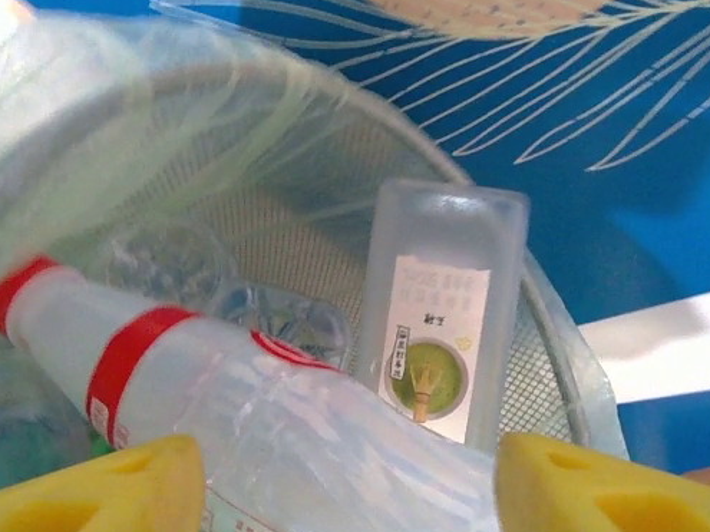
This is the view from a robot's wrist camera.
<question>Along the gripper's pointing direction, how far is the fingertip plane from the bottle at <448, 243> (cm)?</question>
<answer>around 11.2 centimetres</answer>
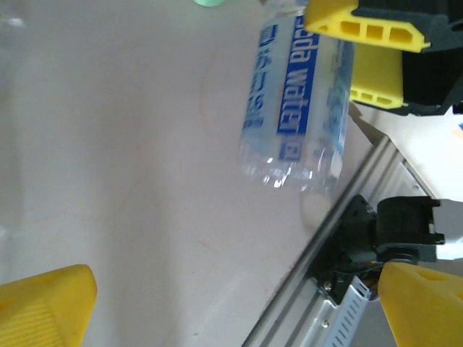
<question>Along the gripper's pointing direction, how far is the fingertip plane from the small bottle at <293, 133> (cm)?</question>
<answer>around 7.7 centimetres</answer>
